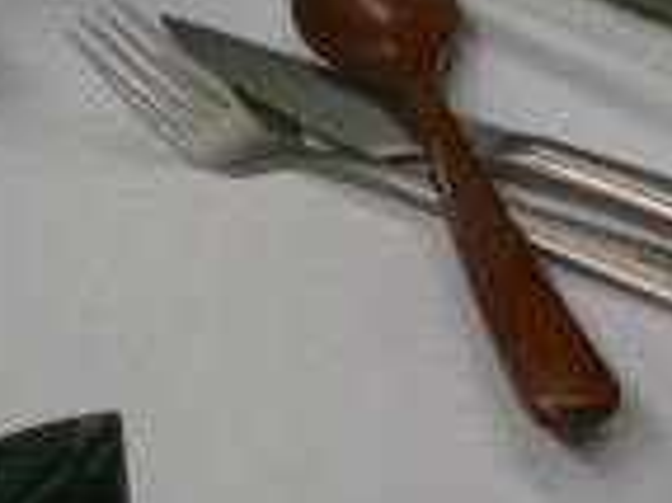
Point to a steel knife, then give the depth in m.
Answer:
(622, 195), 0.202 m

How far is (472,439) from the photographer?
0.564ft

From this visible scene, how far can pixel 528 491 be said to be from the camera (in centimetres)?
16.1

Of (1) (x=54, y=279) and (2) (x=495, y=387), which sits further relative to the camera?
(1) (x=54, y=279)

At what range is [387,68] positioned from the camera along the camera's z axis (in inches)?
9.68

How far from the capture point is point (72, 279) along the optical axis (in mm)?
238

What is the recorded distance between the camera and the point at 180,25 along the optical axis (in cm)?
29.3

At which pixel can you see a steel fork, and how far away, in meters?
(293,138), 0.249 meters

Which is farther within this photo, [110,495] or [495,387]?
[495,387]

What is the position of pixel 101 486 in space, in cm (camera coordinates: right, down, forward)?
(-1.6, 1.7, 7.5)

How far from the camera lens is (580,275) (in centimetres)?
19.5

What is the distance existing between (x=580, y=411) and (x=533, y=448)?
0.048 feet

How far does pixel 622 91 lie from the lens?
0.771 feet

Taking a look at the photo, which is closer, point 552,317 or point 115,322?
point 552,317

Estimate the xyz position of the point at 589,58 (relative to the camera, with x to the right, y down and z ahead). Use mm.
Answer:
(62, -47, 248)

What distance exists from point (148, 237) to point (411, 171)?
0.06m

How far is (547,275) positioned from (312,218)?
0.06 metres

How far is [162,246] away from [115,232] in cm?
1.5

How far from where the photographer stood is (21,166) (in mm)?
280
